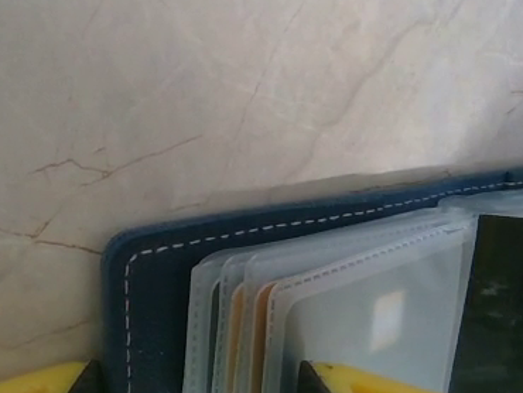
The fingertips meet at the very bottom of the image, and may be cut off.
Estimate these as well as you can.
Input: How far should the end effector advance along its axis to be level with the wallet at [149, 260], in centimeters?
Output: 0.6
